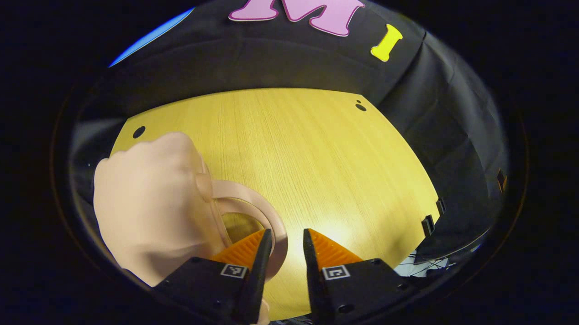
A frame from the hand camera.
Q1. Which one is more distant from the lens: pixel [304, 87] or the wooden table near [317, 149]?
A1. Pixel [304, 87].

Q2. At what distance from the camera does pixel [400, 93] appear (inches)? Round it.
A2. Roughly 25 in.

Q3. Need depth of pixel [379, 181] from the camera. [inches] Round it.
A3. Roughly 13 in.

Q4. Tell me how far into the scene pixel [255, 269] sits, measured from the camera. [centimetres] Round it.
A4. Roughly 7 cm.

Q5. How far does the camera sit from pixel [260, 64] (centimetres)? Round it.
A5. Roughly 34 cm.

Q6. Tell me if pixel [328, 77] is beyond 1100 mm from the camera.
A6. No.

